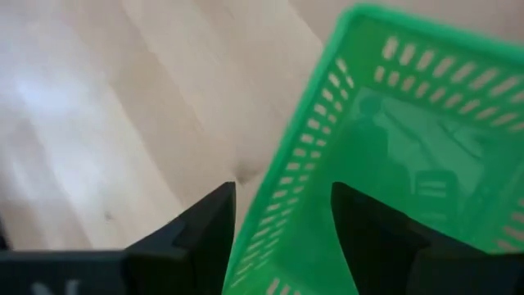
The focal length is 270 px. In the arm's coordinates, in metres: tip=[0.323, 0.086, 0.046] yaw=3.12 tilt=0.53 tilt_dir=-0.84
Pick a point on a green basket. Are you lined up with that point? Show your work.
Green basket: pixel (406, 127)
Spot straight below the gripper: (309, 183)
Error right in the picture ≈ 0.049 m
Error up in the picture ≈ 0.030 m
Picture right, in the arm's axes = (cos(yaw), sin(yaw)) = (cos(3.12), sin(3.12)) = (-1.000, 0.022)
Picture up, in the arm's axes = (-sin(yaw), cos(yaw)) = (-0.022, -1.000)
Move = error right * picture right + error up * picture up = 0.049 * (-1.000, 0.022) + 0.030 * (-0.022, -1.000) = (-0.050, -0.029) m
Target = tip + move = (0.323, 0.086) + (-0.050, -0.029) = (0.273, 0.057) m
Length of the move = sqrt((-0.050)^2 + (-0.029)^2) = 0.058 m
Lined up (within 0.02 m)? 0.058 >= 0.02, so no
